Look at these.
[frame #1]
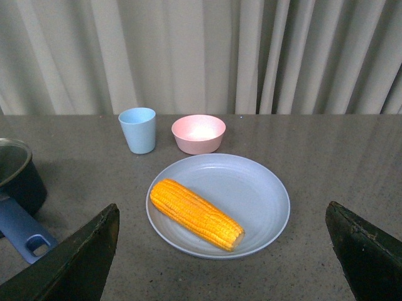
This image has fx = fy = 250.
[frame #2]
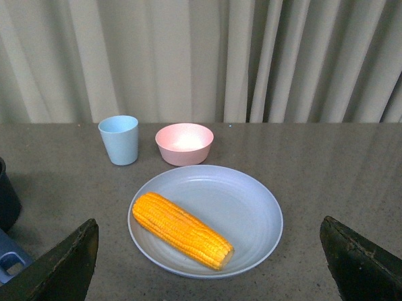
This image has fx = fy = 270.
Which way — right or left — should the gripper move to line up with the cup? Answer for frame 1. left
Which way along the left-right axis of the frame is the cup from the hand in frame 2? left
